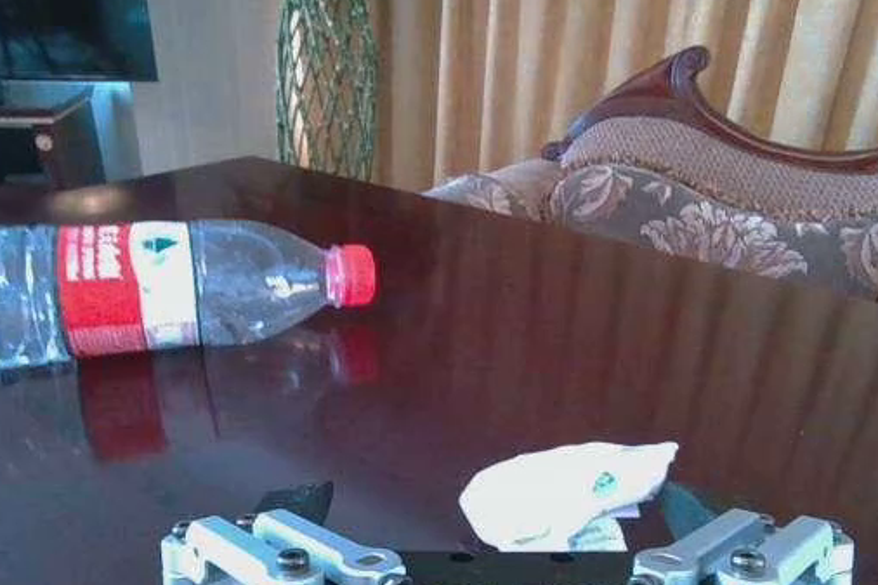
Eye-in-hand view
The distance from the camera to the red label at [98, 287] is 0.298 m.
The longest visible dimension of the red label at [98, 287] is 0.059 m.
